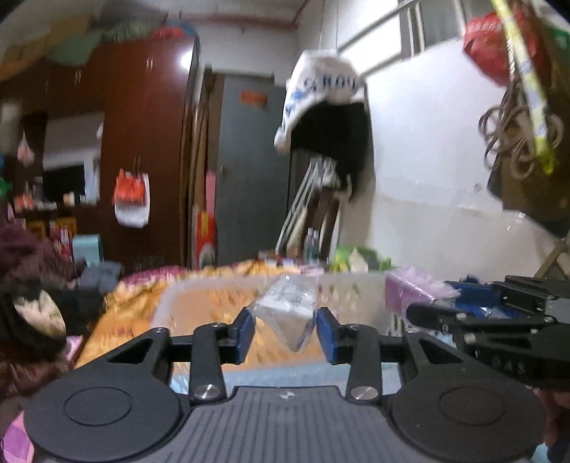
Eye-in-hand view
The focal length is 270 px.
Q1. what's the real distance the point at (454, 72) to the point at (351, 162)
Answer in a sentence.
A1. The distance from the point at (454, 72) to the point at (351, 162) is 0.71 meters.

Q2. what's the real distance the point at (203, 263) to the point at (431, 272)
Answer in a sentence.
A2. The distance from the point at (203, 263) to the point at (431, 272) is 2.12 meters.

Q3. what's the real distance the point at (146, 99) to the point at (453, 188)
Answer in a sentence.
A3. The distance from the point at (146, 99) to the point at (453, 188) is 2.38 meters.

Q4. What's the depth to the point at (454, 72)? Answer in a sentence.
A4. The distance from the camera to the point at (454, 72) is 0.67 meters.

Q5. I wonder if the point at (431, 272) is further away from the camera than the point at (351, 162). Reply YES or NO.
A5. NO

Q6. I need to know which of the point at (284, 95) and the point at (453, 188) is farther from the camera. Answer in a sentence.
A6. Checking the point at (284, 95) against the point at (453, 188), the farther from the camera turns out to be the point at (284, 95).

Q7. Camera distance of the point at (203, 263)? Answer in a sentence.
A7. The picture puts the point at (203, 263) at a depth of 2.54 meters.

